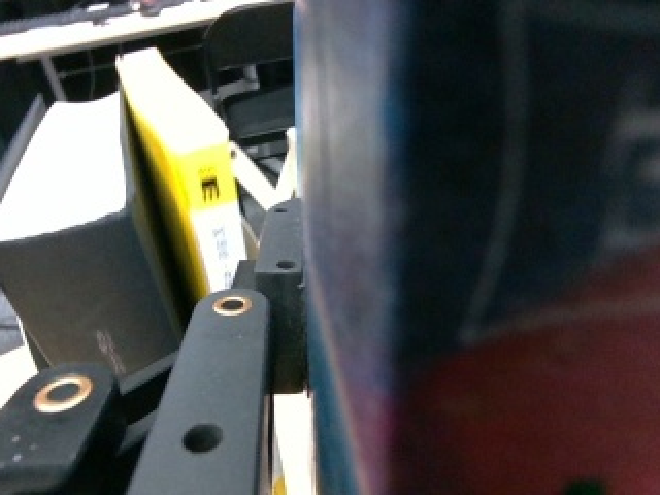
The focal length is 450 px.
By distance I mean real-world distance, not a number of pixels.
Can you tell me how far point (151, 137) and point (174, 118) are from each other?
1.8 centimetres

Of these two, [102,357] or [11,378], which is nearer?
[102,357]

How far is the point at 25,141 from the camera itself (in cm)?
17.3

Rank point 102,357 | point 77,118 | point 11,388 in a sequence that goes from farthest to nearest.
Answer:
point 11,388
point 77,118
point 102,357

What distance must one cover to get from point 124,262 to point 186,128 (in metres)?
0.043

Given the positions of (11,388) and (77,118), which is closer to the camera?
(77,118)

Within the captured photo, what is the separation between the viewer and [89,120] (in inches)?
7.33

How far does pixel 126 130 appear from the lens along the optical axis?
0.550 feet

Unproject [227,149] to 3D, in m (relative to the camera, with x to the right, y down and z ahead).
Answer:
(-0.029, -0.028, 0.127)

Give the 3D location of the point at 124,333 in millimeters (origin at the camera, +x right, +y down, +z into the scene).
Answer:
(-67, 28, 143)

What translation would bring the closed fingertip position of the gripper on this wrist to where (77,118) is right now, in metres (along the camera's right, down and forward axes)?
(-0.116, -0.058, 0.078)

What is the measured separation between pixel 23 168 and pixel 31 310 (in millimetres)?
56

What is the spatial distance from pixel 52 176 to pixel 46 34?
1439mm

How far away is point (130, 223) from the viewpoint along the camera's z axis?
0.124 m

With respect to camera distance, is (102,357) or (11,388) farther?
(11,388)

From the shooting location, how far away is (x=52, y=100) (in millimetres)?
1561

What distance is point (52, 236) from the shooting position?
11.8 cm

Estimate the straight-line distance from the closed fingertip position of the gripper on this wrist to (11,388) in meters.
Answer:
0.358

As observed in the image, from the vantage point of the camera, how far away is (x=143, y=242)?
0.427ft

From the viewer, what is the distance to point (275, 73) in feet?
6.352

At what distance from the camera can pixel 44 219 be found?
122 mm

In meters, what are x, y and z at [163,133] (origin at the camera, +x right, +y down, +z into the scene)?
(-0.050, -0.034, 0.133)

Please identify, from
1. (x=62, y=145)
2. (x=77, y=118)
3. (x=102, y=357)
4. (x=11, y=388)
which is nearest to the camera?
(x=102, y=357)

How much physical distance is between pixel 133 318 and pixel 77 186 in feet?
0.146

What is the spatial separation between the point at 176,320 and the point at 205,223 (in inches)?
1.56

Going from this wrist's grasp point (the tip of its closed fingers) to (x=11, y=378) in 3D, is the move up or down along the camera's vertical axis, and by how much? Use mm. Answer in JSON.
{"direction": "down", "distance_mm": 103}
